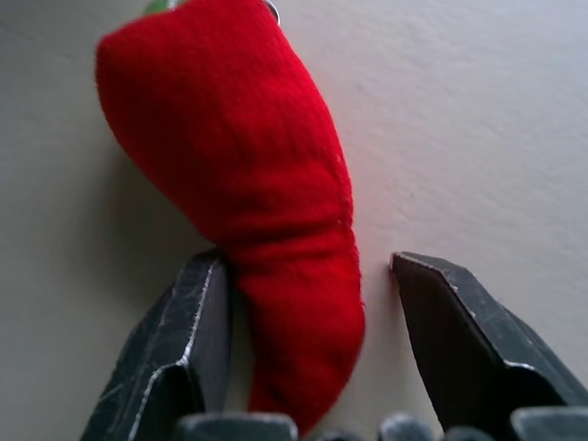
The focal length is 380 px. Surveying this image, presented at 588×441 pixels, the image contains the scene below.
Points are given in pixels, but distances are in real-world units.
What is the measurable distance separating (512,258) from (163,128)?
100 millimetres

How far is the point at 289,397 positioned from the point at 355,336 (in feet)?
0.07

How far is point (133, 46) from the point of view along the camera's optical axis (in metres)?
0.08

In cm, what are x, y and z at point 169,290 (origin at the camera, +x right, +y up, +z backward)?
(-2.5, -1.4, -7.3)

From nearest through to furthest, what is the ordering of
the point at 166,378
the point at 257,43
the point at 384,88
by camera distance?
the point at 166,378 < the point at 257,43 < the point at 384,88

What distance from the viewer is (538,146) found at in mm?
115

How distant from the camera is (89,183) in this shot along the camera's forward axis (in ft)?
0.34

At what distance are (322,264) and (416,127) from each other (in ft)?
0.19

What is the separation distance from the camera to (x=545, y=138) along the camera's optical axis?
116 millimetres

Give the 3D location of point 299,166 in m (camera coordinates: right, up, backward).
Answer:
(0.001, 0.012, -0.085)

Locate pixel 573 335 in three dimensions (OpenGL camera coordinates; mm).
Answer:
(78, -32, -106)

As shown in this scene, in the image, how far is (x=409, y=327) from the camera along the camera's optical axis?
93mm

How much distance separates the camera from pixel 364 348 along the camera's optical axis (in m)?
0.10

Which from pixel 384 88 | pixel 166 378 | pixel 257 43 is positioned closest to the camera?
pixel 166 378

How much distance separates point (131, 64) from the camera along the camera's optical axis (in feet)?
0.25

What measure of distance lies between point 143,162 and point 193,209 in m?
0.02

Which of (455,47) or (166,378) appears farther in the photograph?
(455,47)

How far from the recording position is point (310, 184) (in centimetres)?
8.5

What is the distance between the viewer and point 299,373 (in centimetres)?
8.4

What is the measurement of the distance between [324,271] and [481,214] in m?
0.06

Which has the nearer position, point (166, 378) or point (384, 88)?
point (166, 378)
